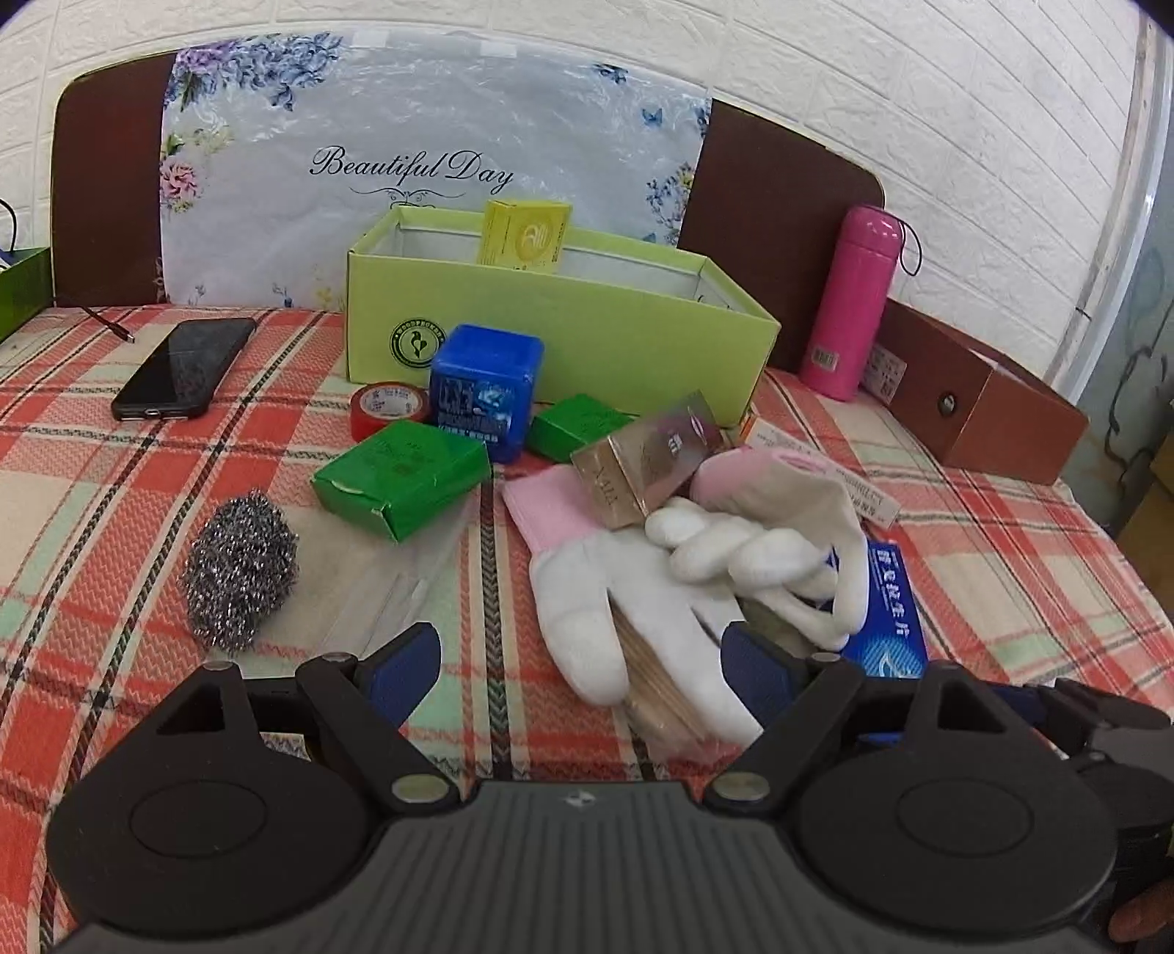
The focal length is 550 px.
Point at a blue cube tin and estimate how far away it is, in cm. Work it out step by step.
Location: (485, 390)
Opposite edges: (428, 384), (532, 402)
Span in pixels = sqrt((532 - 428)^2 + (402 - 384)^2) = 106 px
True span: about 5.5 cm
Depth = focal length * true span / span in pixels = 550 * 5.5 / 106 = 28.5 cm
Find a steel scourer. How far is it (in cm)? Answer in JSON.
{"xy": [239, 569], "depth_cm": 16.2}
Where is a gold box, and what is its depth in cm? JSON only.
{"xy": [646, 459], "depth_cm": 25.1}
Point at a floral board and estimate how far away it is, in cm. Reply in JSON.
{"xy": [441, 169], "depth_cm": 38.3}
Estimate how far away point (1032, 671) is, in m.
0.255
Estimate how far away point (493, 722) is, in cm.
17.9
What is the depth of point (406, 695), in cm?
11.2
